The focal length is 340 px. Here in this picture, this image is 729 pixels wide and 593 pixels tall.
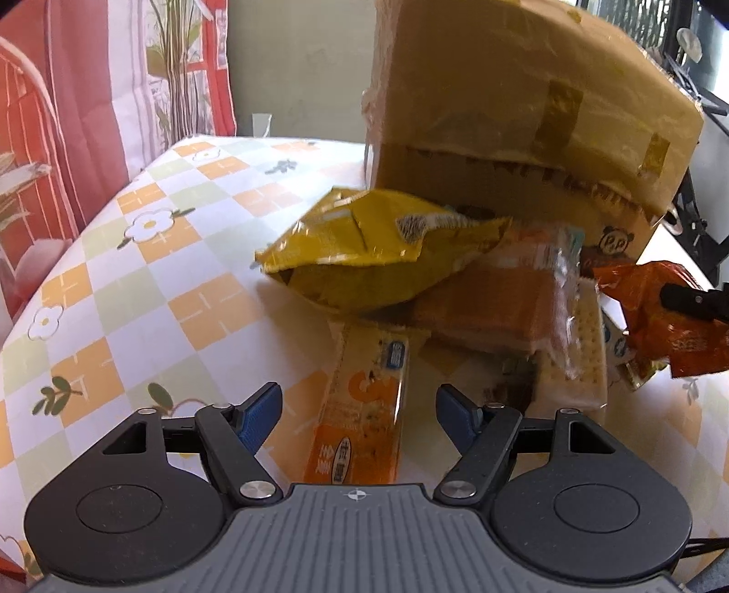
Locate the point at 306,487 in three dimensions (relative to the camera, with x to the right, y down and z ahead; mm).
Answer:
(-10, 35, 60)

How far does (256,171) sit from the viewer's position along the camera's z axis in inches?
14.47

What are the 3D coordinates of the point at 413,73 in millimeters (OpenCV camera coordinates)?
(35, -147, 173)

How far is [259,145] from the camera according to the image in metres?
0.430

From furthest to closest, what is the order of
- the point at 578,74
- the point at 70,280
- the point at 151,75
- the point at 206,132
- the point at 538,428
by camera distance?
the point at 206,132 → the point at 151,75 → the point at 70,280 → the point at 578,74 → the point at 538,428

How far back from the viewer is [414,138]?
206 mm

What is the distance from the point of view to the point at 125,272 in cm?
23.8

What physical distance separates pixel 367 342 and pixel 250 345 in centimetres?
7.7

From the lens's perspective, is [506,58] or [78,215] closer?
[506,58]

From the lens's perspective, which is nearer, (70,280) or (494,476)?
(494,476)

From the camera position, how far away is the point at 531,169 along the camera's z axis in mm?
213

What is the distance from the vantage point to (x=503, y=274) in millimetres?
172

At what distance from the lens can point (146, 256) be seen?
0.253 m

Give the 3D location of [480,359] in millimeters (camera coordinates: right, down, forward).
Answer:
(80, 32, 211)

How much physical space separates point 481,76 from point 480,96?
1.4 centimetres

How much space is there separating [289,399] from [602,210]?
29.0 cm

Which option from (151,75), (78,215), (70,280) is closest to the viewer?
(70,280)

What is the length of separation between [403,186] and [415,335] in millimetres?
115

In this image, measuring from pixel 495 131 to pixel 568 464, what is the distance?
210mm

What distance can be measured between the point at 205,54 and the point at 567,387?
29.62 inches

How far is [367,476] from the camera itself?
13.6 cm

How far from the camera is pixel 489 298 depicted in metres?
0.170
